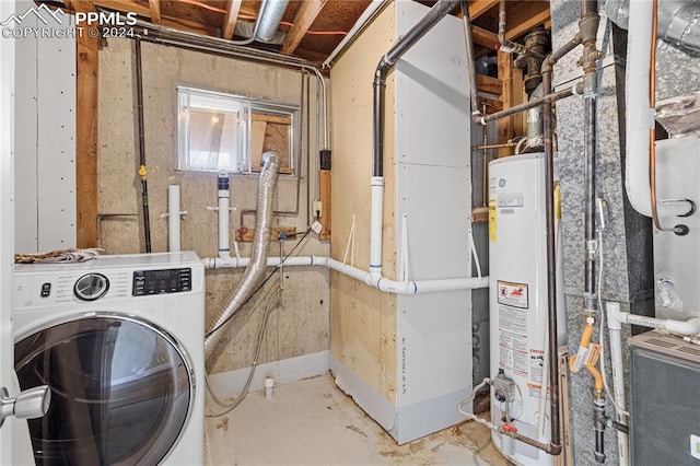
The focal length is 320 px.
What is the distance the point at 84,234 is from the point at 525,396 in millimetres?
2554

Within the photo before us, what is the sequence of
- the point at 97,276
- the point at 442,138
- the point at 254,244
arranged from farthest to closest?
1. the point at 254,244
2. the point at 442,138
3. the point at 97,276

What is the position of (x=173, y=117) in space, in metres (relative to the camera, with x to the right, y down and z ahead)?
(-1.18, -0.77, 2.16)

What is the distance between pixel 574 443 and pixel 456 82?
1839mm

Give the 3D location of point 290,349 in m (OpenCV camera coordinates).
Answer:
(-0.46, 0.90, 2.50)

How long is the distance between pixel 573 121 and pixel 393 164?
32.7 inches

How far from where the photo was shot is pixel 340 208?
2400 millimetres

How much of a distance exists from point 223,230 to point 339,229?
81 cm

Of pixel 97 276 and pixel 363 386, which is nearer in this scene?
pixel 97 276

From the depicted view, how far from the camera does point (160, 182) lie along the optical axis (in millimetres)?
2129

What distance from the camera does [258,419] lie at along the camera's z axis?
2025 mm

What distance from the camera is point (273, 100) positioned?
2.43 m

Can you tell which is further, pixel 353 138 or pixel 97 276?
pixel 353 138

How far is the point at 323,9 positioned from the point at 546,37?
1.33 metres

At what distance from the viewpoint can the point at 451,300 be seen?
1922 millimetres

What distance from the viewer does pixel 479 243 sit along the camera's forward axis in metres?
2.02

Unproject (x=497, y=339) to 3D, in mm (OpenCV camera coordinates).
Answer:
(769, 557, 1693)

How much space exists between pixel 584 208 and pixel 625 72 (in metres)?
0.46

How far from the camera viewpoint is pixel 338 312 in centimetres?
249

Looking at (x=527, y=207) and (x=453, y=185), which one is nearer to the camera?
(x=527, y=207)

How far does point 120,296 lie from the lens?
48.4 inches

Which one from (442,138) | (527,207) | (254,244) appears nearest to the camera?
(527,207)

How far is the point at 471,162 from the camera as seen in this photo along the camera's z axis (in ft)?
6.66
